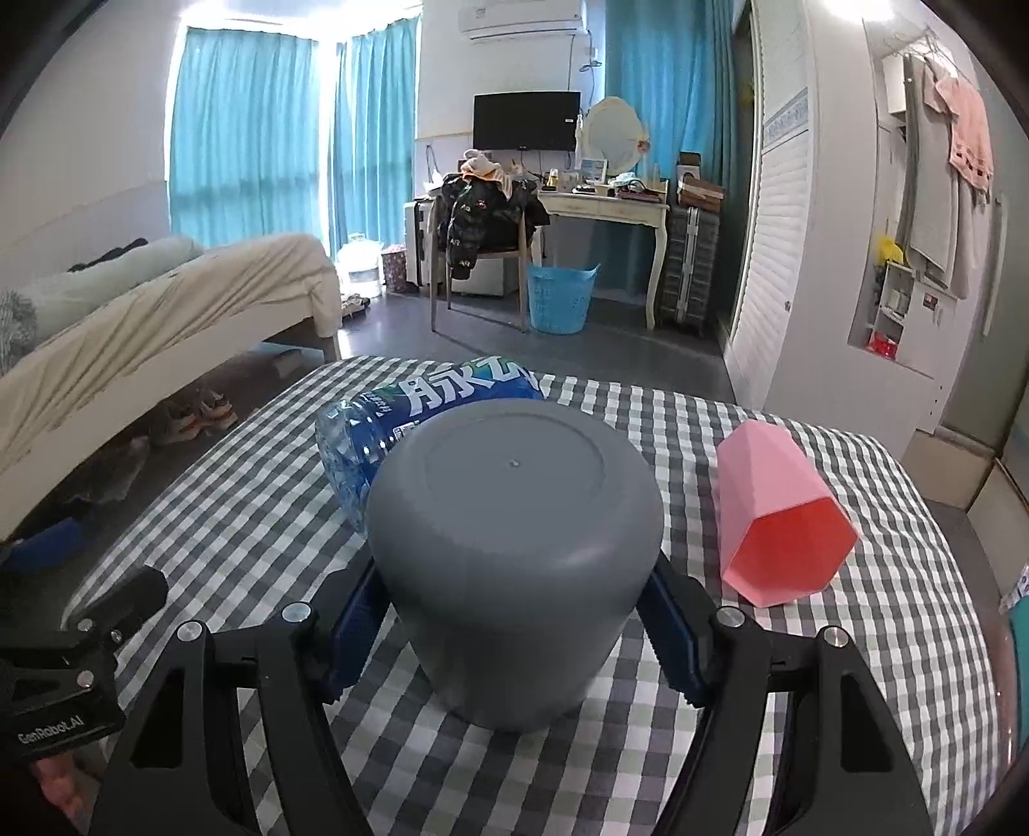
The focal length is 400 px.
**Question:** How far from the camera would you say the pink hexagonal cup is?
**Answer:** 5.3 inches.

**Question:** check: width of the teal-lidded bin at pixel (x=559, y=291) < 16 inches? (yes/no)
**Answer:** Yes.

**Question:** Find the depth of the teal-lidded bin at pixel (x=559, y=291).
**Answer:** 70.0 inches.

